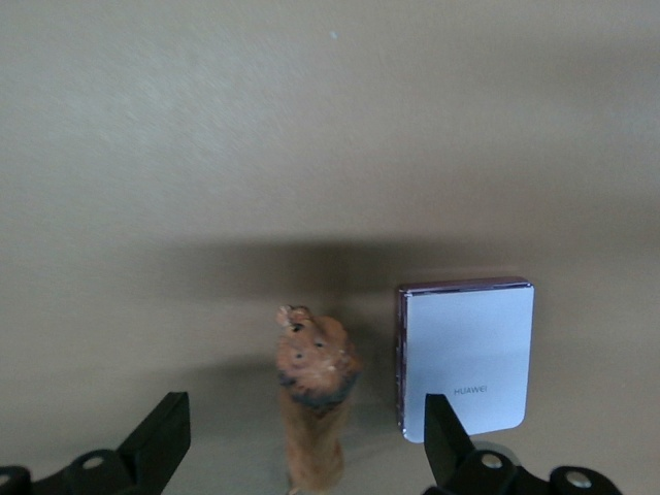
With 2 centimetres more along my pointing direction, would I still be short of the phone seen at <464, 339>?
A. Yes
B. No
A
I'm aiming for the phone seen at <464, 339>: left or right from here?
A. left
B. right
B
